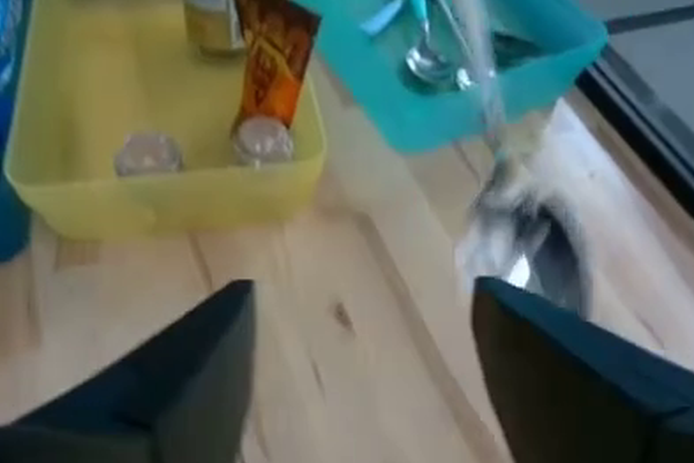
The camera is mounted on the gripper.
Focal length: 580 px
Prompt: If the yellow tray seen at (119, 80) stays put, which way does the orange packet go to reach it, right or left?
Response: left

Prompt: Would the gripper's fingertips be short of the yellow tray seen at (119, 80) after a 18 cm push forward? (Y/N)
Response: Y

